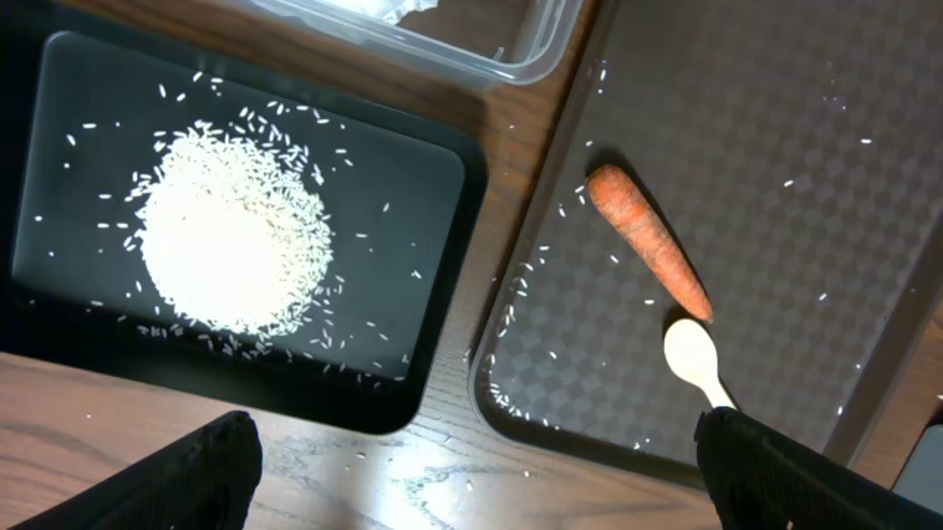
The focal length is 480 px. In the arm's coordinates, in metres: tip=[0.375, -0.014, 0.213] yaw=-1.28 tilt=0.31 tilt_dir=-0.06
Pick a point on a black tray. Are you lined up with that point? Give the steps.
Black tray: pixel (86, 68)
Going straight down, the gripper lands at: (436, 262)
Offset right in the image ≈ -0.200 m
Offset up in the image ≈ 0.114 m
Image right, in the arm's axes = (cos(yaw), sin(yaw)) = (cos(-1.28), sin(-1.28)) = (0.287, -0.958)
Image up, in the arm's axes = (-sin(yaw), cos(yaw)) = (0.958, 0.287)
Move = offset right × image right + offset up × image up = -0.200 × (0.287, -0.958) + 0.114 × (0.958, 0.287) = (0.052, 0.224) m
New position = tip + move = (0.375, -0.014) + (0.052, 0.224) = (0.427, 0.210) m
Distance to move = √(0.052² + 0.224²) = 0.230 m
Lined up (within 0.02 m)? 0.230 ≥ 0.02, so no
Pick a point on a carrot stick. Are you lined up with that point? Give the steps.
Carrot stick: pixel (624, 206)
Going straight down, the gripper lands at: (436, 262)
Offset right in the image ≈ 0.113 m
Offset up in the image ≈ 0.037 m
Image right, in the arm's axes = (cos(yaw), sin(yaw)) = (cos(-1.28), sin(-1.28)) = (0.287, -0.958)
Image up, in the arm's axes = (-sin(yaw), cos(yaw)) = (0.958, 0.287)
Move = offset right × image right + offset up × image up = 0.113 × (0.287, -0.958) + 0.037 × (0.958, 0.287) = (0.068, -0.098) m
New position = tip + move = (0.375, -0.014) + (0.068, -0.098) = (0.443, -0.112) m
Distance to move = √(0.068² + (-0.098)²) = 0.119 m
Lined up (within 0.02 m)? 0.119 ≥ 0.02, so no
